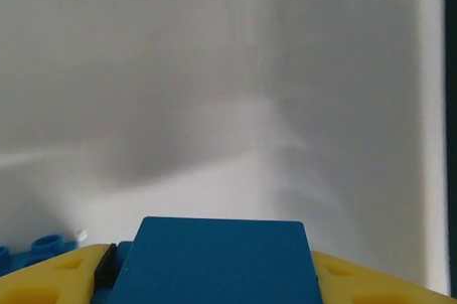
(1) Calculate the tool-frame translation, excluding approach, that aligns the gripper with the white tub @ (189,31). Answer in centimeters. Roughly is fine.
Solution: Go 1 cm left and 4 cm up.
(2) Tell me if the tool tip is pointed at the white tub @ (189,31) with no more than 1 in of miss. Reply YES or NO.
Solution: NO
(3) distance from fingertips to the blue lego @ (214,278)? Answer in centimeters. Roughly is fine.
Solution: Around 2 cm, I'd say.
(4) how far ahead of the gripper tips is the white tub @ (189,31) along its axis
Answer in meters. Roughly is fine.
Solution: About 0.06 m.
